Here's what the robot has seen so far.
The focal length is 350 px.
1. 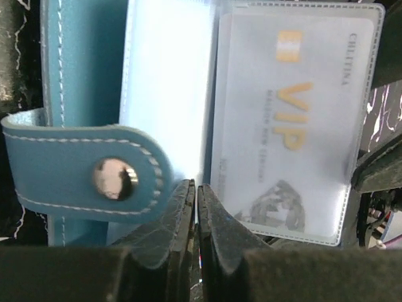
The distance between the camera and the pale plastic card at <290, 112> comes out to 13.4 cm.
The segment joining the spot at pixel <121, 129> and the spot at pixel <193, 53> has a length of 5.5 cm.
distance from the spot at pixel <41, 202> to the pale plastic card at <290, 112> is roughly 9.3 cm
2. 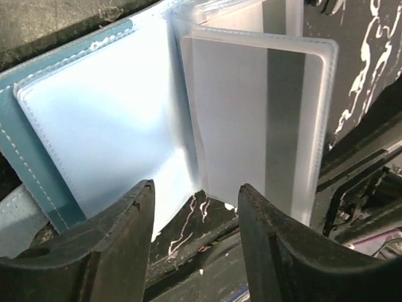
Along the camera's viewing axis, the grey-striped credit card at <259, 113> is 13.1 cm out.
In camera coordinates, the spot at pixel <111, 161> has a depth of 13.2 cm.
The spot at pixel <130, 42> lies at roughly 11.8 cm from the camera.
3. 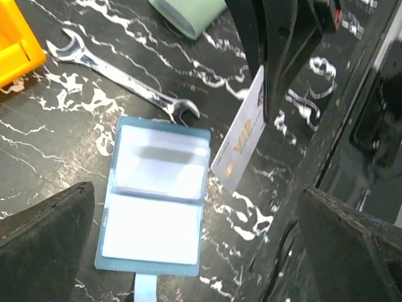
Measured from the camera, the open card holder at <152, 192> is 35.2 cm away.
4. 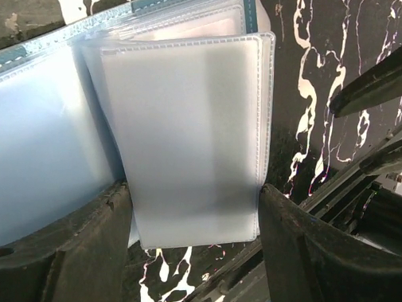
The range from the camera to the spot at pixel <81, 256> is 8.3 cm.
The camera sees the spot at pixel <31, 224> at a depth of 12.2 cm.
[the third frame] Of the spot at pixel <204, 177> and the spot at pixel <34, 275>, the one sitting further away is the spot at pixel <204, 177>.
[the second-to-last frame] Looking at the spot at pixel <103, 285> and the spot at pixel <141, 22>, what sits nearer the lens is the spot at pixel <103, 285>.
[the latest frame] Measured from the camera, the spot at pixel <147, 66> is 11.7 cm away.
